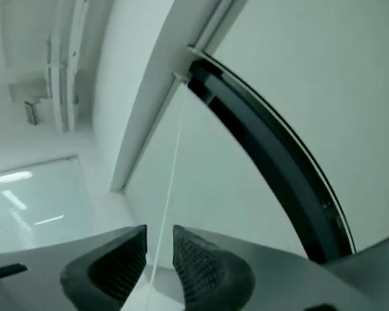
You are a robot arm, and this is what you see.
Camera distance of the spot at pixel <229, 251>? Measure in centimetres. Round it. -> 7 centimetres
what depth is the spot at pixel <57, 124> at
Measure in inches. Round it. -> 46 inches
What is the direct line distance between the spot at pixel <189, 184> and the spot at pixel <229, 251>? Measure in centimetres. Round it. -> 64 centimetres
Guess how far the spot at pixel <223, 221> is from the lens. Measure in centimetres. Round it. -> 59 centimetres
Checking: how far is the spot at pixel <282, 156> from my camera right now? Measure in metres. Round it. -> 0.48 metres
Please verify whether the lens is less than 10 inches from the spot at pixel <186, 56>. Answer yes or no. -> No
